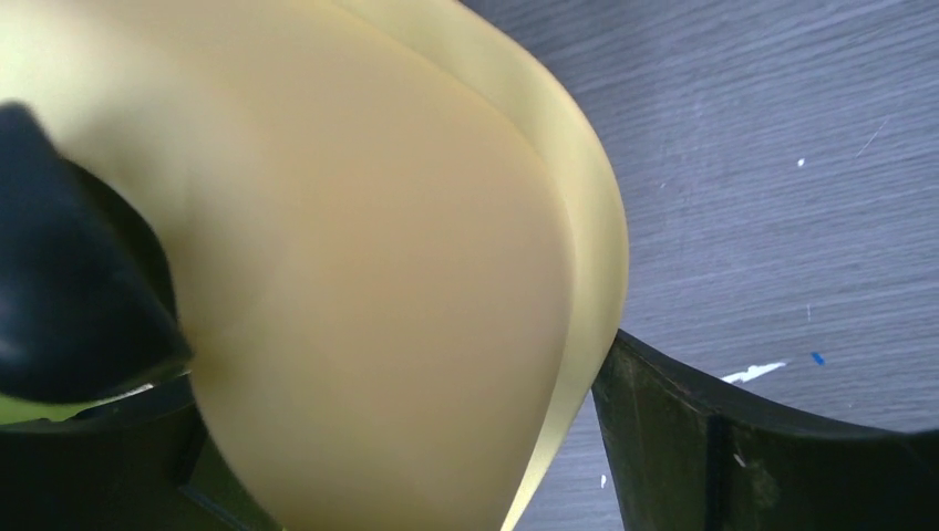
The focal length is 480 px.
- How far should the hand move laterally to line up with the black slotted plastic scoop in millimetres? Tell me briefly.
- That's 44 millimetres to the left.
